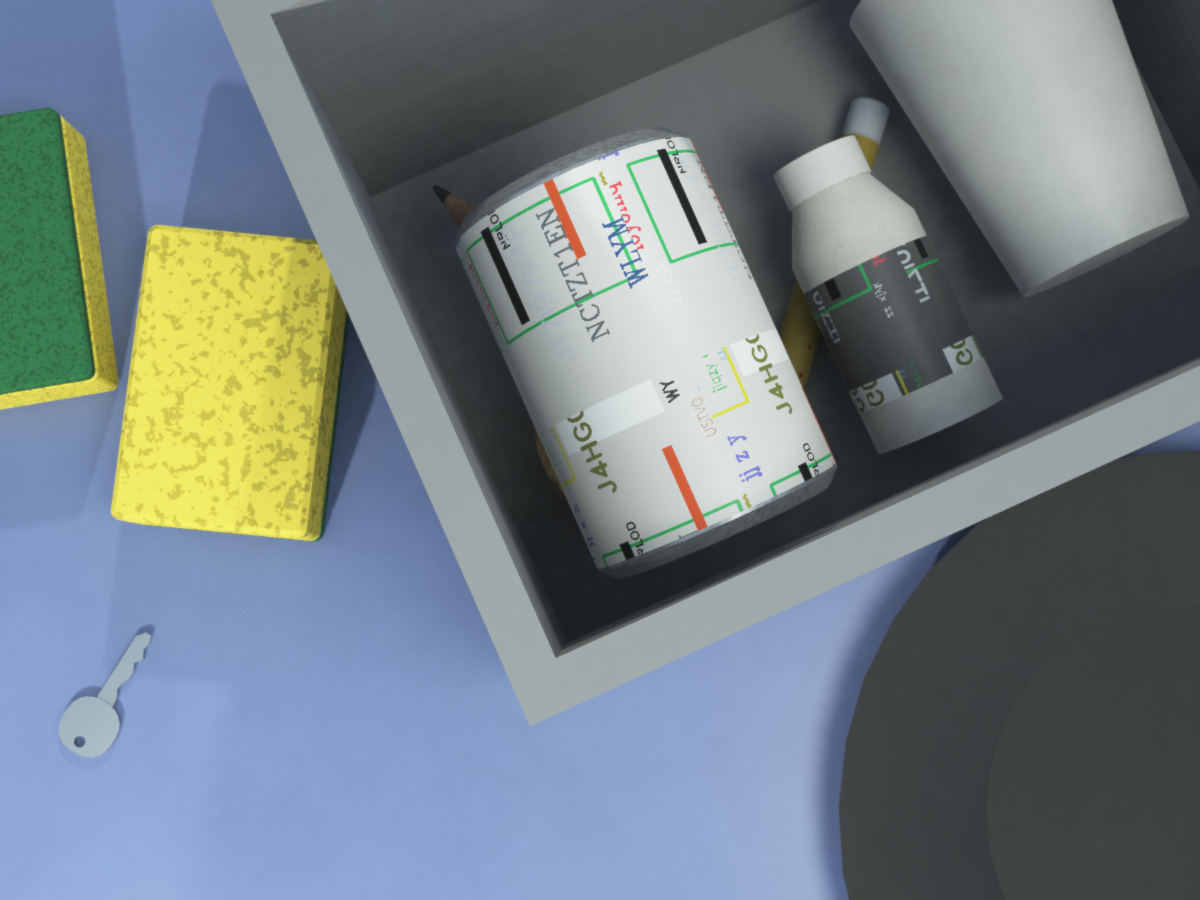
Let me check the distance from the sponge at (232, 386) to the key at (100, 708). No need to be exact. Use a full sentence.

As the crow flies, the sponge at (232, 386) to the key at (100, 708) is 0.12 m.

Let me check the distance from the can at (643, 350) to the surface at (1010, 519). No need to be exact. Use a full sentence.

As the crow flies, the can at (643, 350) to the surface at (1010, 519) is 0.19 m.

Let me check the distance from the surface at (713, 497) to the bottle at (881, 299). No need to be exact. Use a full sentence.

As the crow flies, the surface at (713, 497) to the bottle at (881, 299) is 0.13 m.

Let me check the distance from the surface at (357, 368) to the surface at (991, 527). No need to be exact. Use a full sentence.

As the crow flies, the surface at (357, 368) to the surface at (991, 527) is 0.23 m.

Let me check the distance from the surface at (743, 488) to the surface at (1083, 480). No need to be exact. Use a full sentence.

As the crow flies, the surface at (743, 488) to the surface at (1083, 480) is 0.18 m.

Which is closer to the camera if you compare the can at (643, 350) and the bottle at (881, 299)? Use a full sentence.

Of the can at (643, 350) and the bottle at (881, 299), the lower depth value goes to the can.

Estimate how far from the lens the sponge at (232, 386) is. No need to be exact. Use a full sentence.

Seen from the camera, the sponge at (232, 386) lies at a depth of 0.50 m.

